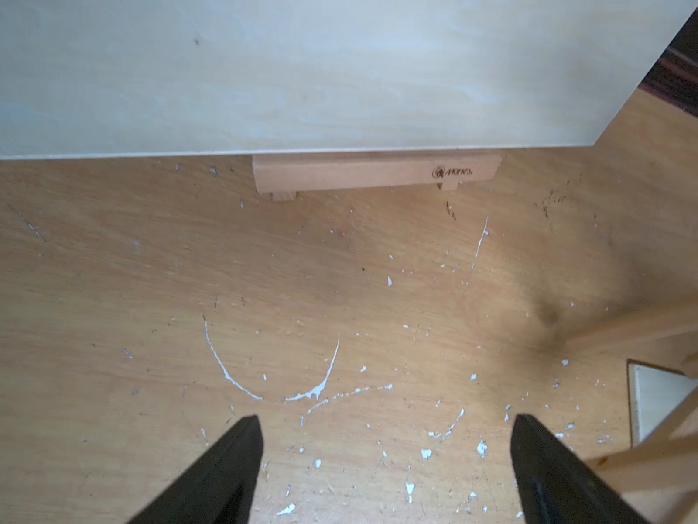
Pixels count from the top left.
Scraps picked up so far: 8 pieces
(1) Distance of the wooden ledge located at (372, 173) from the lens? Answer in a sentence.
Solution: The depth is 21.4 centimetres.
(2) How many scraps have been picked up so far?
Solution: 8 pieces
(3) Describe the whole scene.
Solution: A wooden surface is scattered with small white flakes, thin curled strips and dark crumbs. A large pale board resting above a wooden ledge fills the top, and some wooden legs or bars are at the right. Two dark gripper fingers reach in from the bottom edge.
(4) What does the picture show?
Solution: A gripper's dark fingers hover over a wooden surface littered with white scraps, with a pale board and a wooden ledge at the top.
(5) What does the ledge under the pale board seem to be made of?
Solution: Wood
